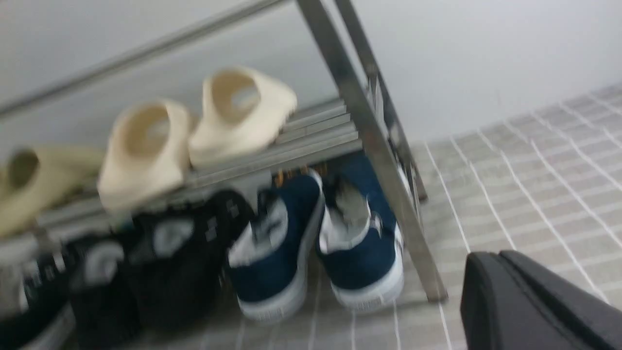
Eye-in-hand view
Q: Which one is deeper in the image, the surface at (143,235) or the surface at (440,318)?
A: the surface at (143,235)
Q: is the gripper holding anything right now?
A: nothing that can be seen
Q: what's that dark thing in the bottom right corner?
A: it looks like part of the gripper, poking in from the edge of the frame.
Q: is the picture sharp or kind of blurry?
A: it's fairly blurry and soft, especially toward the left side.
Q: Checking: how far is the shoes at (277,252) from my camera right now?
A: 45.4cm
